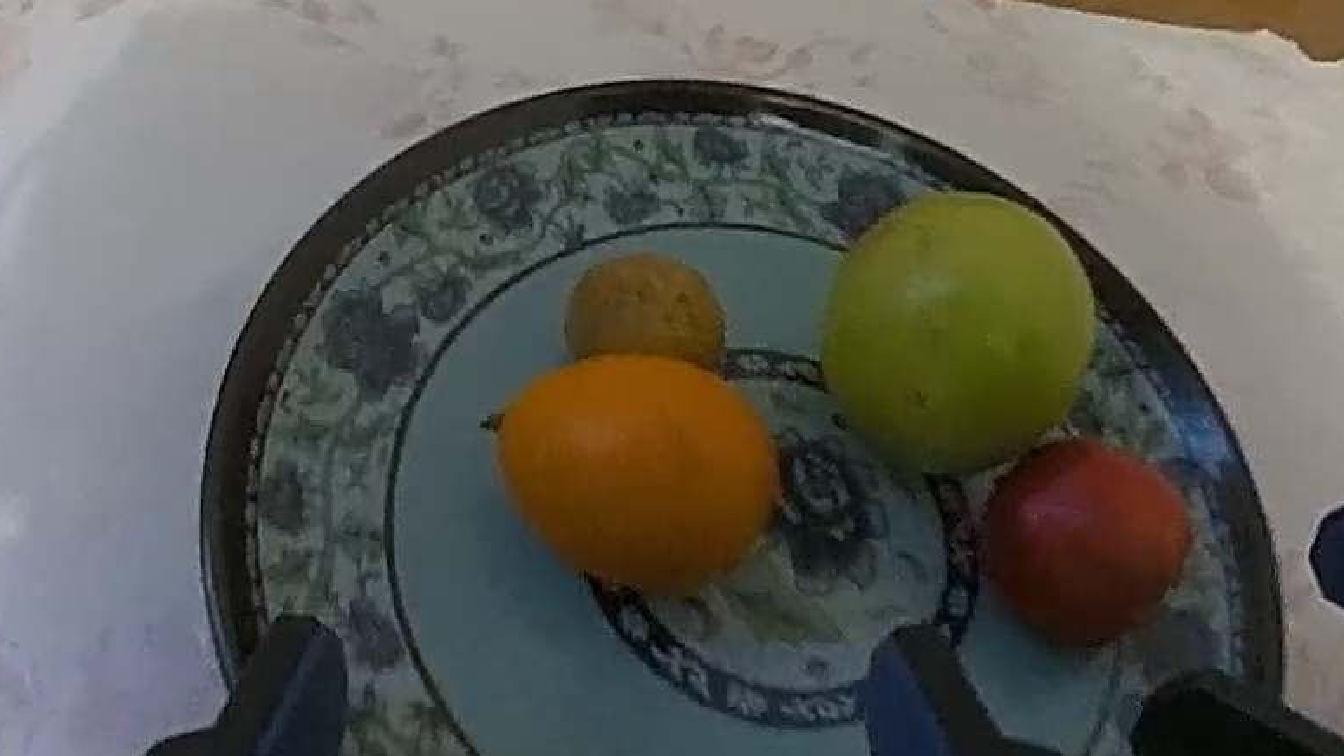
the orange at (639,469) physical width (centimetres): 3.6
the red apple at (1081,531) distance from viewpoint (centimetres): 14.4
